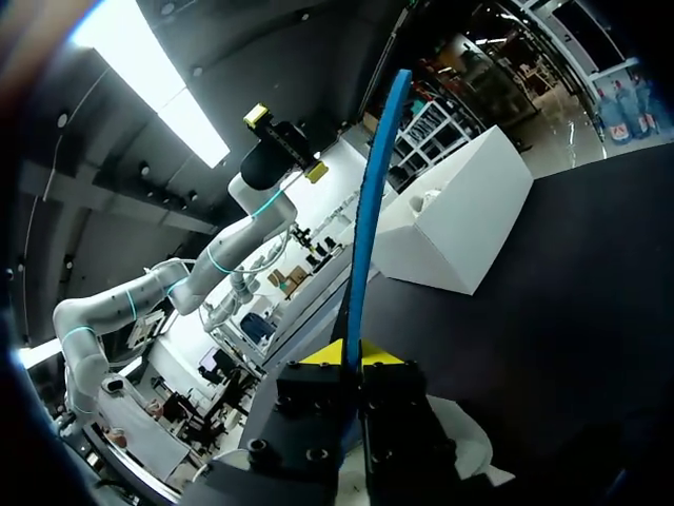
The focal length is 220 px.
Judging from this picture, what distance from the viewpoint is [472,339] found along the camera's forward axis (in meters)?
0.225

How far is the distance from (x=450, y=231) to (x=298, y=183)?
453.8 cm

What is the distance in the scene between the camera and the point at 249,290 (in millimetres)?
1527

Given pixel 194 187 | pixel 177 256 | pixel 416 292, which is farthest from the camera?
pixel 177 256

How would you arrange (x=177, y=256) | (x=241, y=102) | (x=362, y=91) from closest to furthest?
(x=241, y=102) < (x=362, y=91) < (x=177, y=256)

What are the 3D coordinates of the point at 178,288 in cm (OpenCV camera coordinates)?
(-50.8, 8.4, 49.5)

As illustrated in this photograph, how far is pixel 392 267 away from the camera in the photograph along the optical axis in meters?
0.505

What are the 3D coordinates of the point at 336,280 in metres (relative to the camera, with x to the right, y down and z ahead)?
(-0.095, 0.124, 1.274)

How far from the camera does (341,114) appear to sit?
13.609 feet

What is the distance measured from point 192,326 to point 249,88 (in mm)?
4880

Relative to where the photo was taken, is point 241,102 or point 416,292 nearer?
point 416,292

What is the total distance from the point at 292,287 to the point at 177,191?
111.06 inches

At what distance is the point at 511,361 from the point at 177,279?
0.755 m

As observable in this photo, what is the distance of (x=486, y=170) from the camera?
0.929ft

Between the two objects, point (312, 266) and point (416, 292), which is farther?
point (312, 266)

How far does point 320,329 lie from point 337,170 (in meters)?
4.292

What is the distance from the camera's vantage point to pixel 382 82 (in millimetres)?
3334

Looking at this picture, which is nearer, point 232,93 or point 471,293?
point 471,293

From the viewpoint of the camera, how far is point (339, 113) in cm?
414.0

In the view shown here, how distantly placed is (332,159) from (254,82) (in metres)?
2.509

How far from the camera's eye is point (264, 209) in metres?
0.461

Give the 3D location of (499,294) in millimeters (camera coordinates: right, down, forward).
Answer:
(191, 46, 240)

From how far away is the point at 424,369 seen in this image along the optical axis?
0.249 meters
